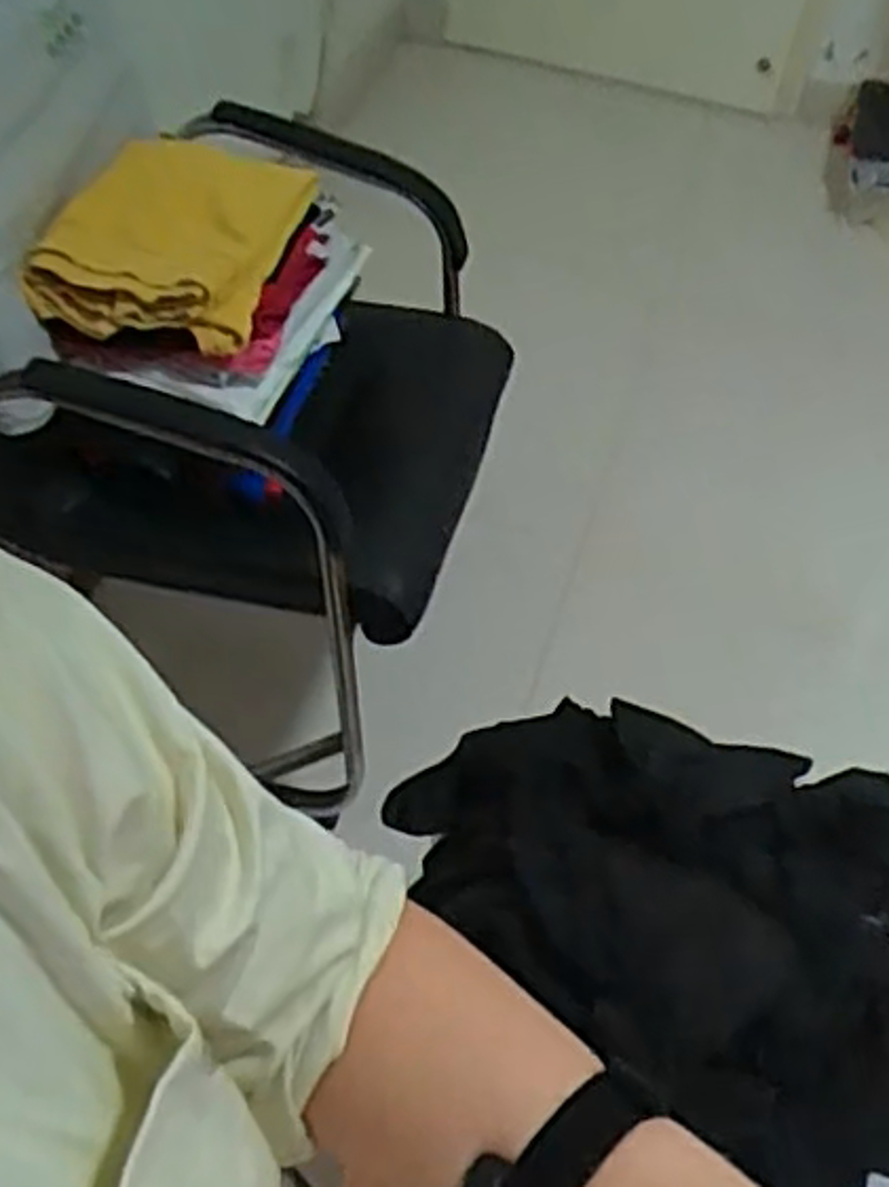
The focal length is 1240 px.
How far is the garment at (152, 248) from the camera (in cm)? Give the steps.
Opposite edges: (24, 296), (315, 176)
Real size ~ 34.1 cm
Size in pixels = sqrt((315 - 24)**2 + (296 - 176)**2) = 315 px
Distance = focal length * real size / size in pixels = 1240 * 34.1 / 315 = 134.2 cm
